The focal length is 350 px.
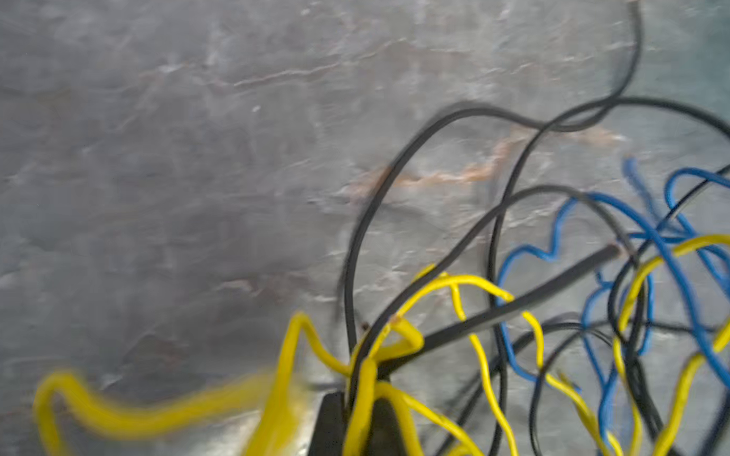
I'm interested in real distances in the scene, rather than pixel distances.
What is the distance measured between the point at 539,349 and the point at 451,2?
0.16 m

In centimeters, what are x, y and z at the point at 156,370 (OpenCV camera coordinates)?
(-6.5, 4.1, 11.0)

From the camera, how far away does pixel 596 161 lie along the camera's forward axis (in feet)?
0.66

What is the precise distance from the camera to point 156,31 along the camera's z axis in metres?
0.11

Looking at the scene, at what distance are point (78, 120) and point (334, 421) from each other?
0.10 metres

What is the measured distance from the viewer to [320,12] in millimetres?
129

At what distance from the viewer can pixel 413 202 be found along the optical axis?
15.0 centimetres

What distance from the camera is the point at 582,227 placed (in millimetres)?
198

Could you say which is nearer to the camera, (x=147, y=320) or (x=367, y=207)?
(x=147, y=320)

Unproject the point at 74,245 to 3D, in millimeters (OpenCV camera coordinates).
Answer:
(-84, 5, 99)

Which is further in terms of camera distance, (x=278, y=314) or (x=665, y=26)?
(x=665, y=26)

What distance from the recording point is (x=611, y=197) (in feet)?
0.68

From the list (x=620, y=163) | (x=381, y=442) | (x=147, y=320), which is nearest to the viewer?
(x=381, y=442)

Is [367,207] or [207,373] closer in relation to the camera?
[207,373]

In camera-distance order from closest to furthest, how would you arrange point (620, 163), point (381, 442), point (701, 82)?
point (381, 442) < point (620, 163) < point (701, 82)

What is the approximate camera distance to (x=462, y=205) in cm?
16.1

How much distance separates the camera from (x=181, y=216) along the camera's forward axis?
0.365 feet

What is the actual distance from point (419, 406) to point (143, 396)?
9.8cm

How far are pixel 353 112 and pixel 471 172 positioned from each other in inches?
2.44

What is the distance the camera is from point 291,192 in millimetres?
127

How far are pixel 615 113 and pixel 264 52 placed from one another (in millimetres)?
199

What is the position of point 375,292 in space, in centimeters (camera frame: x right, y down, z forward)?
(0.4, 2.3, 14.3)

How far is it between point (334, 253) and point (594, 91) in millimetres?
172
